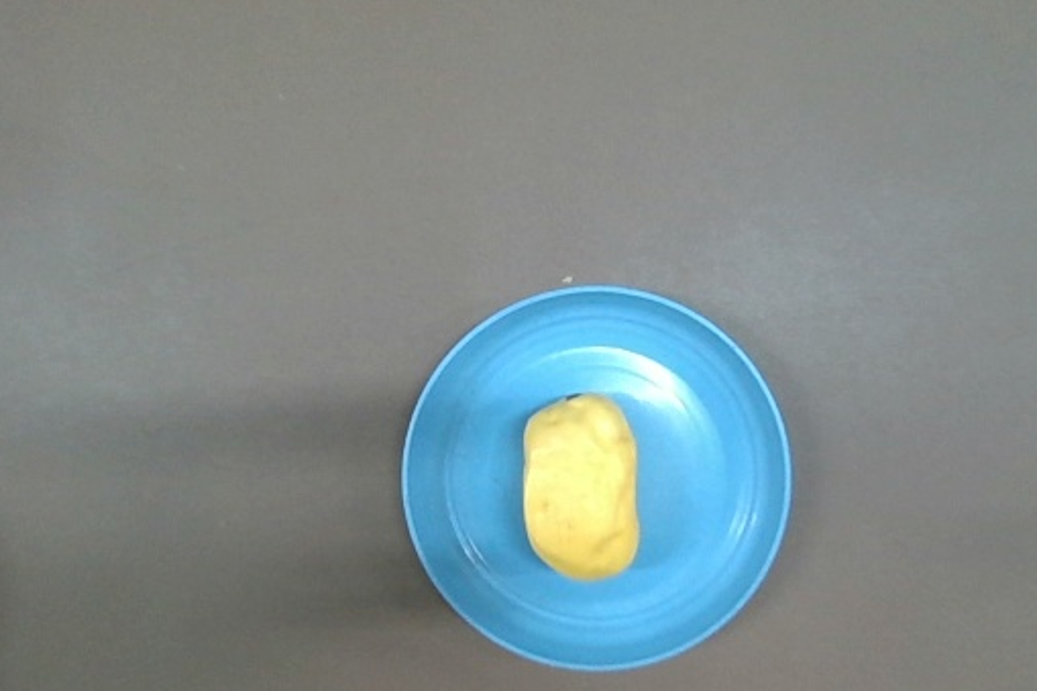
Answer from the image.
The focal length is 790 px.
Would someone be mistaken to describe the light-blue plate near x=707, y=424 as smaller than the yellow potato?
=> yes
Is the statement that the yellow potato outsizes the light-blue plate near x=707, y=424 in real life untrue?
=> yes
